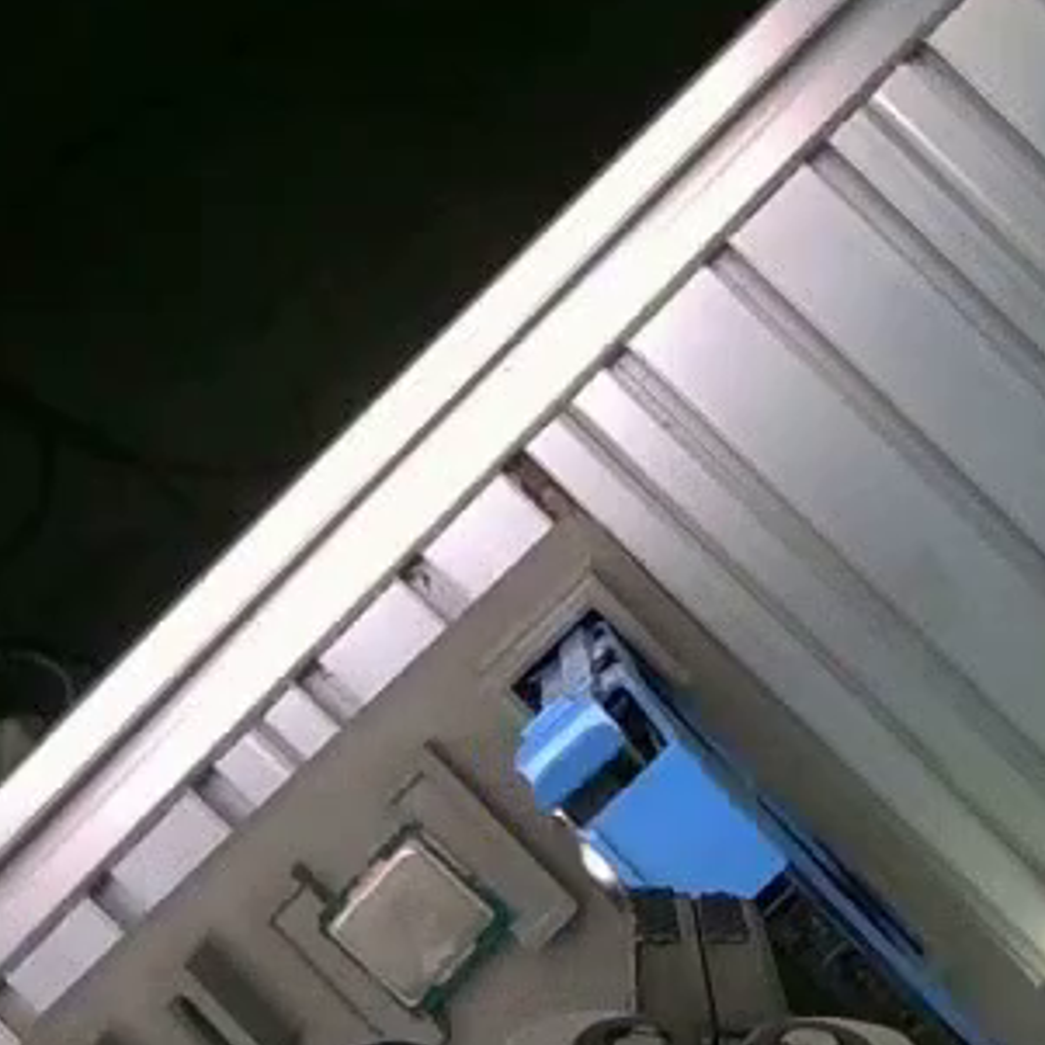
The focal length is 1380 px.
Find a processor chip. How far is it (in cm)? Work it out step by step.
Location: (407, 918)
Opposite edges: (363, 876), (463, 968)
Size in the image = √((463 - 363)² + (968 - 876)²) = 136 px
True size ≈ 3.5 cm
Distance from the camera = focal length × true size / size in the image = 1380 × 3.5 / 136 = 35.5 cm
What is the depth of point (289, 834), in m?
0.36
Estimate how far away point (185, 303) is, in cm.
119.5
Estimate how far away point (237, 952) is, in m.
0.36
